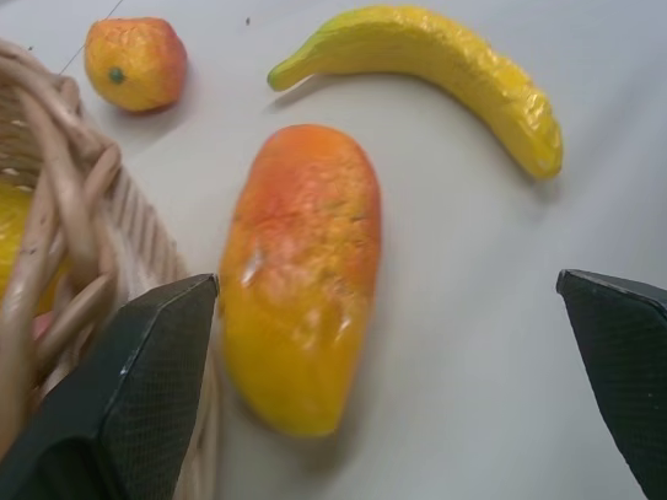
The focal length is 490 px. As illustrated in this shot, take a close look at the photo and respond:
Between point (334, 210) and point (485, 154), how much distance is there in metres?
0.111

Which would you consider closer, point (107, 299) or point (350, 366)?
point (107, 299)

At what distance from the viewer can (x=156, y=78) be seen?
25.6 cm

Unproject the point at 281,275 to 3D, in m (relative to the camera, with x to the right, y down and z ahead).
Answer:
(-0.015, 0.008, 0.144)

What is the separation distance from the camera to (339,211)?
158 mm

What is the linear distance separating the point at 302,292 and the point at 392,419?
58mm

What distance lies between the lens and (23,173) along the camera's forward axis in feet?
0.618

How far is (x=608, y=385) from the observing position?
0.085m

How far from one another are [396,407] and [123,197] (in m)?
0.109

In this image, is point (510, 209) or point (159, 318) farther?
point (510, 209)

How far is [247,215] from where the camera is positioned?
6.54 inches

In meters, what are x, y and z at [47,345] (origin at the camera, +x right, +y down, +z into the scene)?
(-0.053, 0.018, 0.089)

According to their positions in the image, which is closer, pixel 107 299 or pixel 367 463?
pixel 107 299

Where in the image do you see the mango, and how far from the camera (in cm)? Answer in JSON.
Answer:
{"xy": [301, 277], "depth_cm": 14.3}

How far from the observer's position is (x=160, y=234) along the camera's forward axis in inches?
5.85

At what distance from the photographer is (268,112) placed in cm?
27.4

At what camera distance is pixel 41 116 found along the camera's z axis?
121 mm

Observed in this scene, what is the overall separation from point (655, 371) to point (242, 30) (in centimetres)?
32.6
